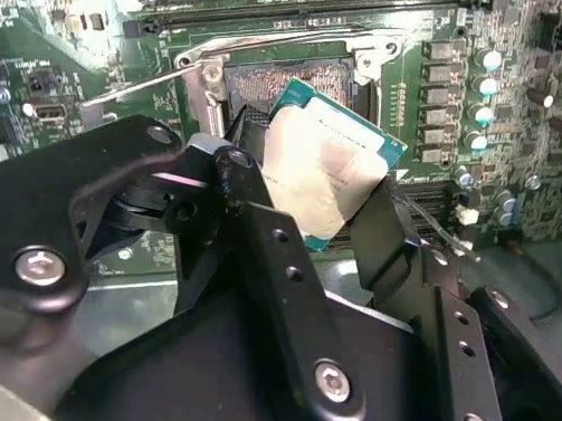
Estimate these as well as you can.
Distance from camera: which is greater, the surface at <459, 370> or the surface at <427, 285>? It's the surface at <427, 285>.
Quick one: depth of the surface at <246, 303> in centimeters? That's 8.1 cm.
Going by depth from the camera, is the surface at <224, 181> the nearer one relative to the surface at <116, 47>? Yes.
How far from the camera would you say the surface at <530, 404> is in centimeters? 9.6 cm, roughly.
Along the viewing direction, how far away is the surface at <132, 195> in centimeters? It's roughly 10.4 cm from the lens.
